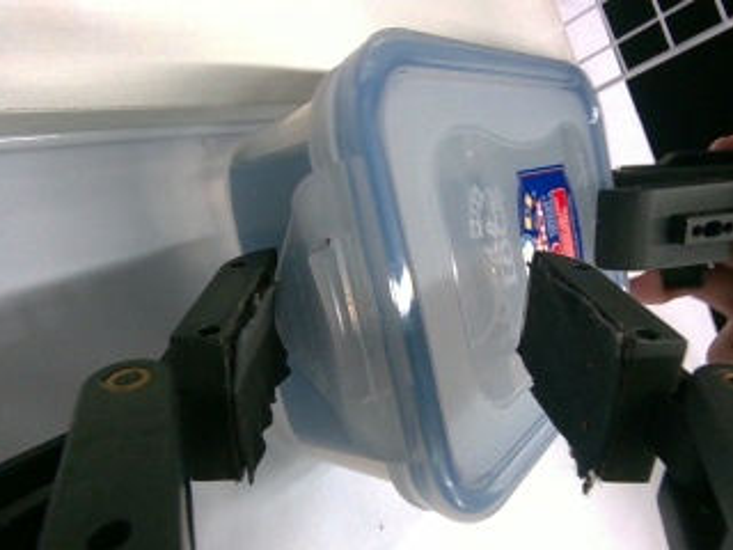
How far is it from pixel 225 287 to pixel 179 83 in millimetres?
56

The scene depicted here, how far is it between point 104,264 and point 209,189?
0.03 m

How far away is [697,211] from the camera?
0.14 m

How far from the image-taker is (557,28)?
0.30 meters

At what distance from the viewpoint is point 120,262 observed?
10.5 centimetres

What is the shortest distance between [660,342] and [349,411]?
0.05 metres

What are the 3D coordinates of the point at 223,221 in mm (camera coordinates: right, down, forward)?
(-36, -14, 126)

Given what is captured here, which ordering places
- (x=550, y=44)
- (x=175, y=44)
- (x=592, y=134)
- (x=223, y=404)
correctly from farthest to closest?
1. (x=550, y=44)
2. (x=592, y=134)
3. (x=175, y=44)
4. (x=223, y=404)

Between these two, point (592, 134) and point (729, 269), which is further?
point (729, 269)

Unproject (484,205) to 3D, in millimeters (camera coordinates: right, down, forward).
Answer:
(23, -14, 99)

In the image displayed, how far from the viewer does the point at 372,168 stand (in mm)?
76

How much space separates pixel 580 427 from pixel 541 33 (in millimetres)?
271

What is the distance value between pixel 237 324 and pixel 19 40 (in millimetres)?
69

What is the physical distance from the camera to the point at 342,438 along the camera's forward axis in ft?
0.30

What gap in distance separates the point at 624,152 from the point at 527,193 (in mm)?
330

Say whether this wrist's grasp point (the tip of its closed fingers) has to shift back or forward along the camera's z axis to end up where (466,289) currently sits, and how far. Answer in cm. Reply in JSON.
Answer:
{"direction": "back", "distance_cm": 2.1}

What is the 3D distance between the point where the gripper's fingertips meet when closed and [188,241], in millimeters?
52

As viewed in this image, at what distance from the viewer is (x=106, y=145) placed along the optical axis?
0.358 feet

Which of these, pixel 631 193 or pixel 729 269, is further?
pixel 729 269

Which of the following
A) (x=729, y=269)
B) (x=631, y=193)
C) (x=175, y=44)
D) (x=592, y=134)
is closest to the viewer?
(x=175, y=44)

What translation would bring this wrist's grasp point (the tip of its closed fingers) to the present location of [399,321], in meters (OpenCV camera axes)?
(-0.002, 0.000, -0.036)

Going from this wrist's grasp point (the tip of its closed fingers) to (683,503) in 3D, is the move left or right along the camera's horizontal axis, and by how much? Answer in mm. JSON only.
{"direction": "right", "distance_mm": 32}

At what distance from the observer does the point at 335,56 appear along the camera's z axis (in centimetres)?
15.3

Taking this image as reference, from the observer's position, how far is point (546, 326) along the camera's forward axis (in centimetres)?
8.8

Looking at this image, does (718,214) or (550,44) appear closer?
(718,214)

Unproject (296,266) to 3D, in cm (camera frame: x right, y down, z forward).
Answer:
(-1.2, -0.1, 8.7)

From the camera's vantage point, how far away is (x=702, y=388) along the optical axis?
0.203ft
